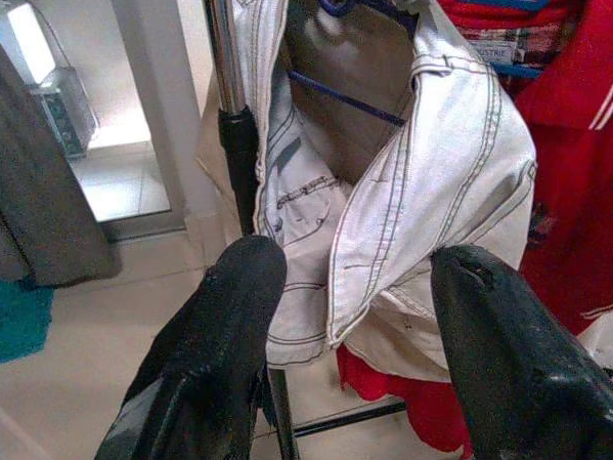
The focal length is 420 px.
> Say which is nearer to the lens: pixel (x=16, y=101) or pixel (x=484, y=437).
pixel (x=484, y=437)
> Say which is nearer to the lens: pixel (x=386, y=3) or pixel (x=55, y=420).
pixel (x=386, y=3)
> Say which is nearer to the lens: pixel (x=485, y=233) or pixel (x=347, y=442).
pixel (x=485, y=233)
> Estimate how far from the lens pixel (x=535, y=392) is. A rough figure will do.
approximately 2 inches
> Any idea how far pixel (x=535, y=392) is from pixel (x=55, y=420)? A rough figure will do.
approximately 43 inches
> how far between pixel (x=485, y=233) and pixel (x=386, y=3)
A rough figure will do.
approximately 7 inches
